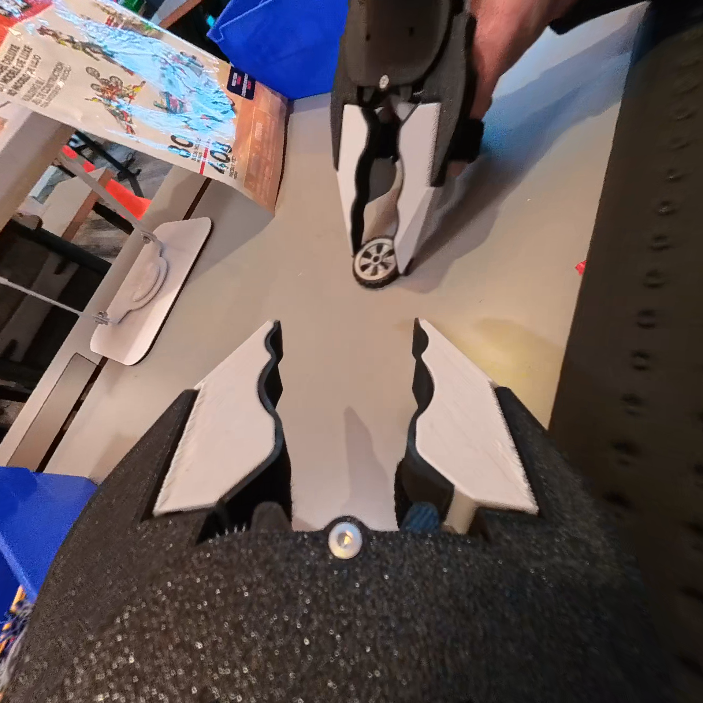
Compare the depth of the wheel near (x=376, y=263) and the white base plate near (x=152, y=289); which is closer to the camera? Of the white base plate near (x=152, y=289) and the wheel near (x=376, y=263), the one nearer the lens is the wheel.
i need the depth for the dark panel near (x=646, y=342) The distance from the camera to the dark panel near (x=646, y=342) is 0.136 m.
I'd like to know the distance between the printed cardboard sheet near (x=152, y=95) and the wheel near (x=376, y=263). The segment joining the printed cardboard sheet near (x=152, y=95) and the wheel near (x=376, y=263) has a length of 0.310 m.
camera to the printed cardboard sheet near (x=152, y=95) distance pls The distance from the camera to the printed cardboard sheet near (x=152, y=95) is 0.311 m.
